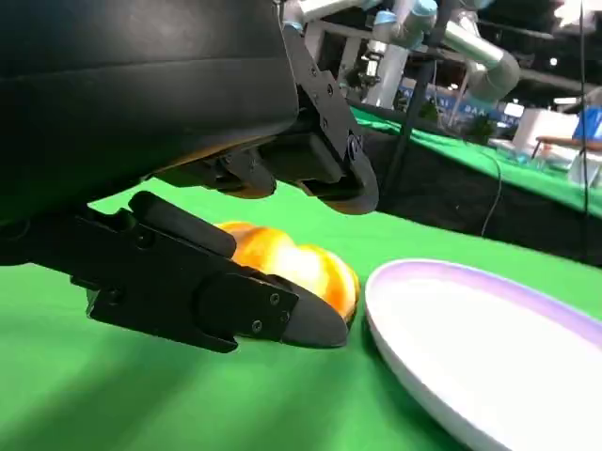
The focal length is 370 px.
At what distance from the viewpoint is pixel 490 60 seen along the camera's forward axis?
1327mm

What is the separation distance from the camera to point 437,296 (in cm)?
27.7

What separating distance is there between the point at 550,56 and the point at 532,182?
5.255 metres

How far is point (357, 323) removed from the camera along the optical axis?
0.761 feet

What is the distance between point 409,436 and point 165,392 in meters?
0.105

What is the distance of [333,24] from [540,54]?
8.972ft

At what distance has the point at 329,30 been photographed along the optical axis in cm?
466.5

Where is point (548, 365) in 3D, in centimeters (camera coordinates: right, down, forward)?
(15.4, 8.8, 23.3)

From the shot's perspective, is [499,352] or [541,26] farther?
[541,26]

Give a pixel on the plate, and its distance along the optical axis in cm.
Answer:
[488,347], 23.7 cm

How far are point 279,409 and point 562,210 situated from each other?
2.763 feet

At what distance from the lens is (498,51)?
1.319 meters

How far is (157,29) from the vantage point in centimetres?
6.0

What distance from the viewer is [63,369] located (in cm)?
14.9

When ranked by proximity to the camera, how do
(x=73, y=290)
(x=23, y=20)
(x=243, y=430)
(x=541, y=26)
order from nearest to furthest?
(x=23, y=20), (x=243, y=430), (x=73, y=290), (x=541, y=26)

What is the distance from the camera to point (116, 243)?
3.19 inches

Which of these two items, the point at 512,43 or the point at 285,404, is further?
the point at 512,43

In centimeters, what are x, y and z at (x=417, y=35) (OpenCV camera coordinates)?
(41.3, -71.8, 136.9)
